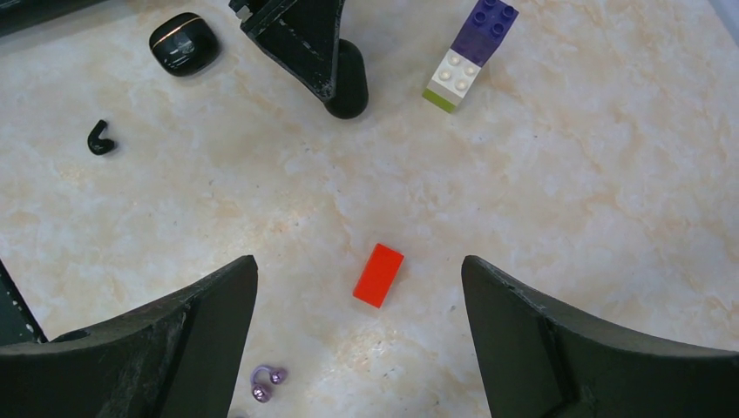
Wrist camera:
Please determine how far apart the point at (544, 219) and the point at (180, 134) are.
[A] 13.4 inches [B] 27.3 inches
[A]
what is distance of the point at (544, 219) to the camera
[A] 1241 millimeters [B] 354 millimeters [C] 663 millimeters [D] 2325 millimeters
[B]
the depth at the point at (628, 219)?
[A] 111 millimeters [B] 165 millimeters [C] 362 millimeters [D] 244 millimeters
[C]
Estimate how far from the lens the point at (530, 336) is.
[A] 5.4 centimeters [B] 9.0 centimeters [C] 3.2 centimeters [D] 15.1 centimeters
[B]
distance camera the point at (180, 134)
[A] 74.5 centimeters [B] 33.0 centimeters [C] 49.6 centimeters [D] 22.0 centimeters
[B]
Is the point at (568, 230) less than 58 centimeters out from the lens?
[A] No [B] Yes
[B]
